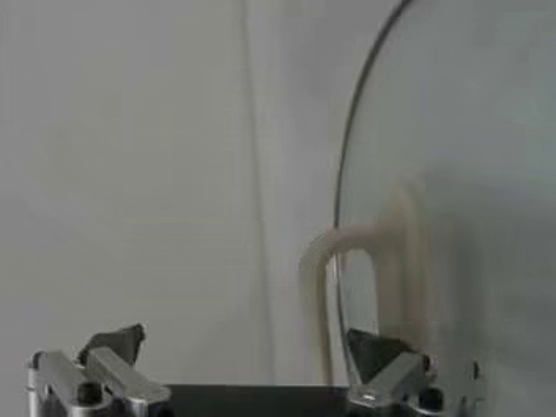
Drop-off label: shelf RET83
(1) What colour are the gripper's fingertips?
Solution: Dark grey or black
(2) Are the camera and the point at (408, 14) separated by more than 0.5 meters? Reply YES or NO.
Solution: NO
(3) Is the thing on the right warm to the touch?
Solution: The photo can't show that
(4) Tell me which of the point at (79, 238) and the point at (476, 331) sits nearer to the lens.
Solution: point at (476, 331)
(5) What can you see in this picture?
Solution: A pale looped piece like a handle, a large panel with a thin curved dark edge, a plain whitish surface, and two gripper fingers.
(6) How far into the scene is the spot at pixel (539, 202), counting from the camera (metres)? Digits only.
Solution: 0.183
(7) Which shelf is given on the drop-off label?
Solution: Shelf RET83
